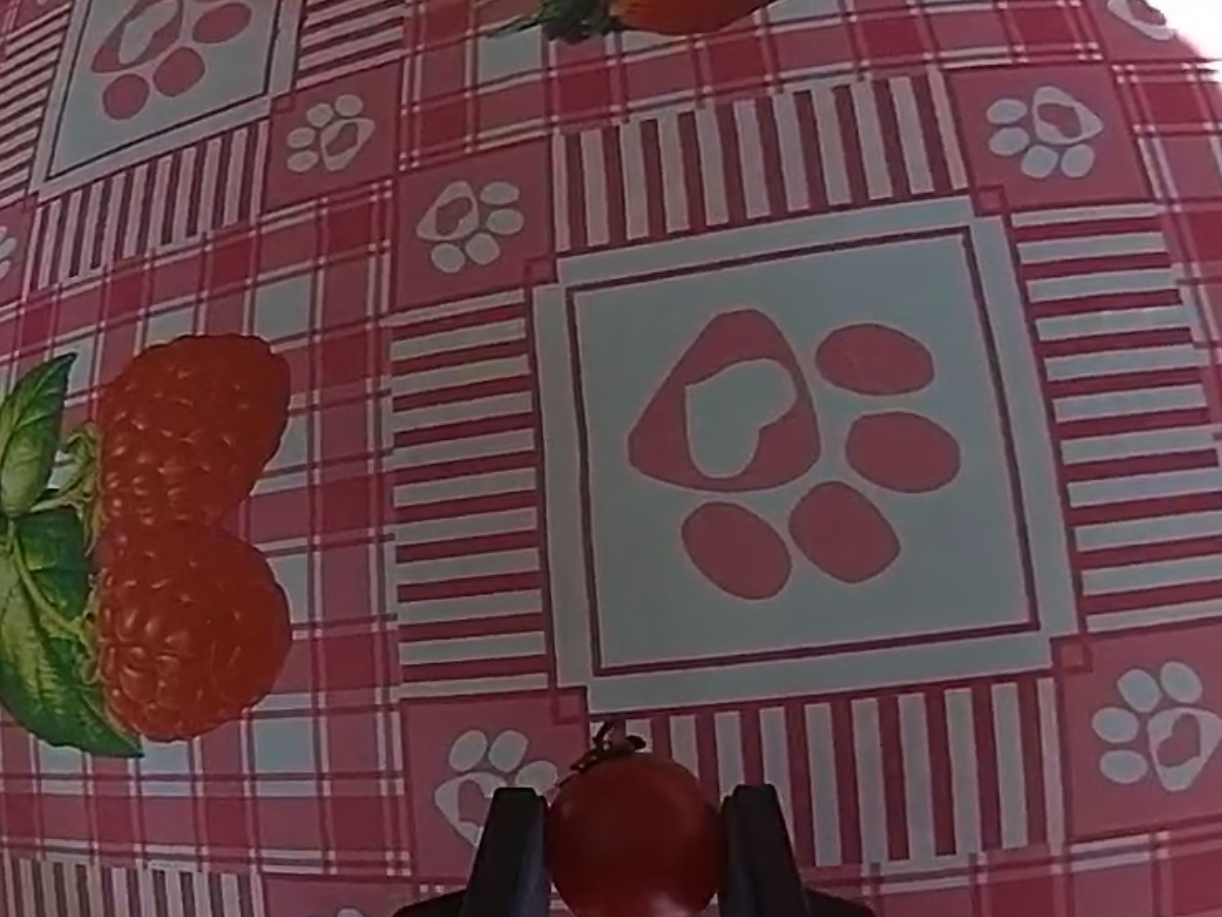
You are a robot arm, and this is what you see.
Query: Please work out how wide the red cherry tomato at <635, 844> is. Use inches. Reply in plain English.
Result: 0.9 inches wide.
